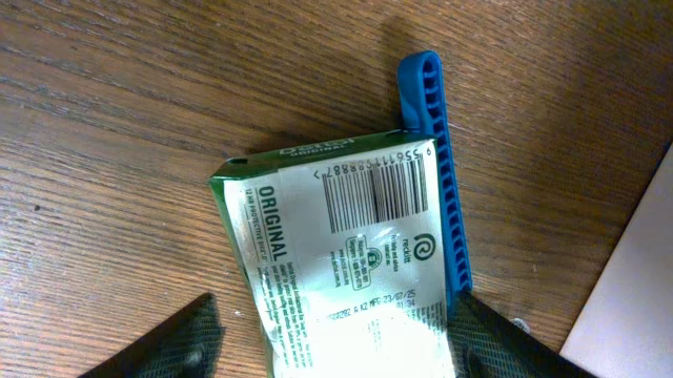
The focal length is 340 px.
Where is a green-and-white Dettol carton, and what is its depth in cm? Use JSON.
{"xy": [328, 204], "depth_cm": 7.6}
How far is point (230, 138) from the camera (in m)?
0.100
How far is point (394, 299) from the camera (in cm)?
8.6
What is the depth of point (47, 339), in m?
0.104
